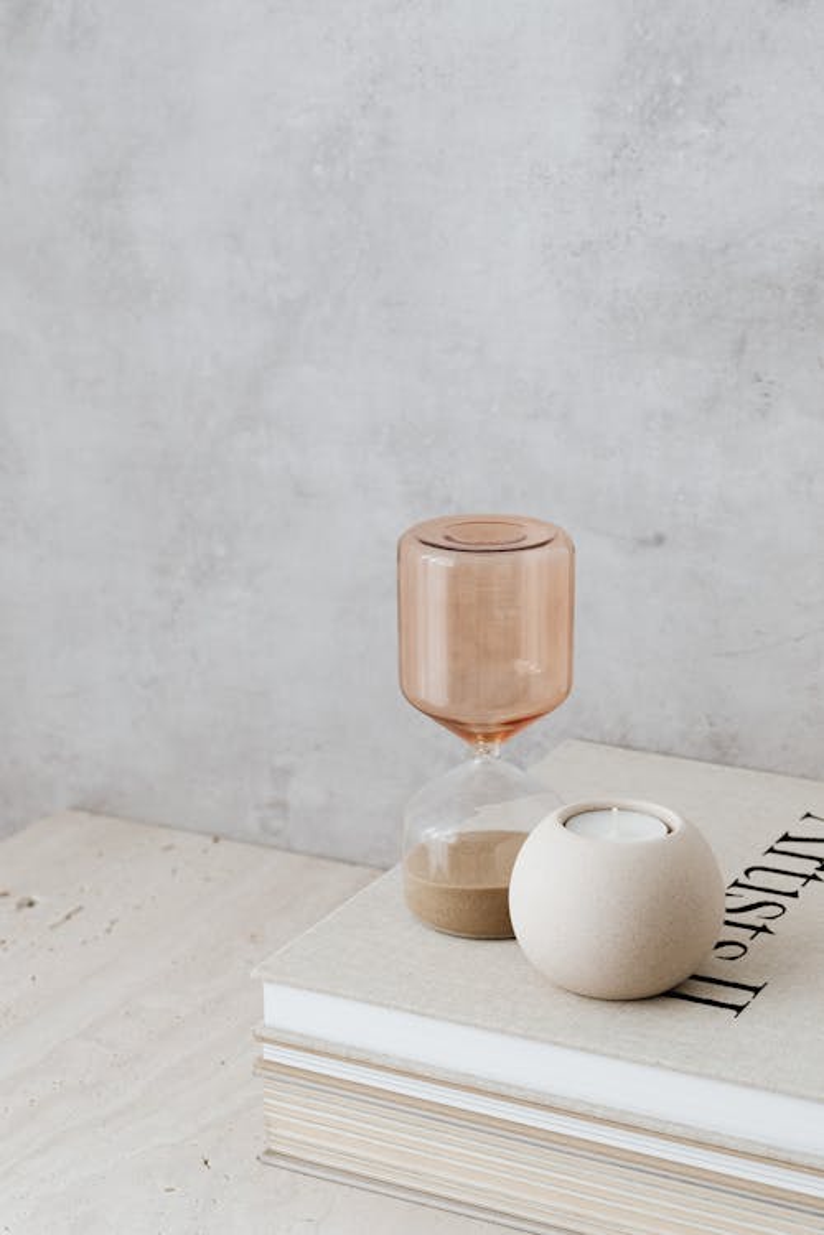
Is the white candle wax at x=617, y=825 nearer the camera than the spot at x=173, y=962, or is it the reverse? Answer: the white candle wax at x=617, y=825
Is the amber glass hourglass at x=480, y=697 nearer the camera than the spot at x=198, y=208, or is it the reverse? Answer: the amber glass hourglass at x=480, y=697
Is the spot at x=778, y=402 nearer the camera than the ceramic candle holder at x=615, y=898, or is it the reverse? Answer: the ceramic candle holder at x=615, y=898
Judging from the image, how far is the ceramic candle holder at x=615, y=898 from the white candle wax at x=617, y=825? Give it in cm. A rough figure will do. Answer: around 4 cm
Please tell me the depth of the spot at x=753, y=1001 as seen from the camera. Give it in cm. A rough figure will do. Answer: around 96 cm
